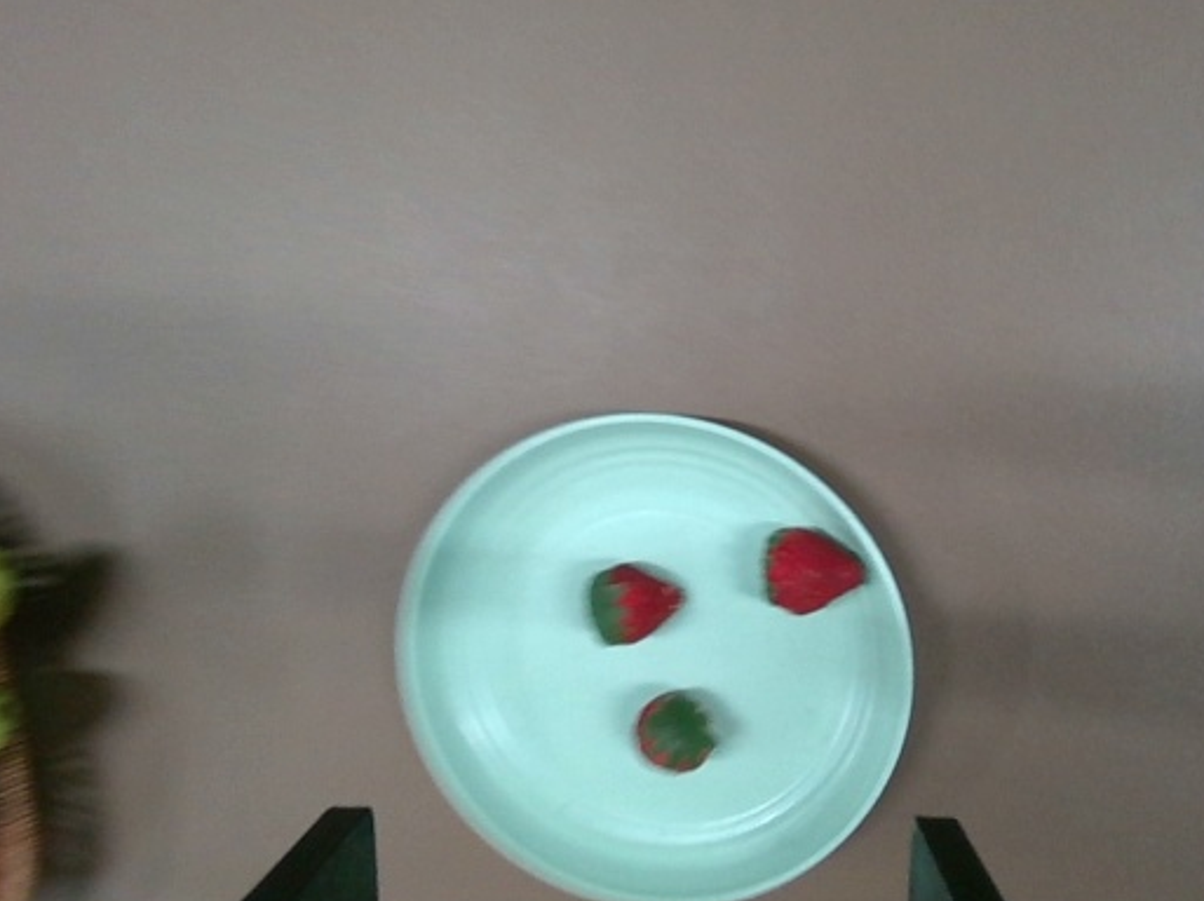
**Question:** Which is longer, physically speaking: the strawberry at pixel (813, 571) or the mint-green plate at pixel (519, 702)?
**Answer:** The mint-green plate

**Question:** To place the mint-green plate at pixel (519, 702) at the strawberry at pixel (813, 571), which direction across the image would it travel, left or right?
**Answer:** Right

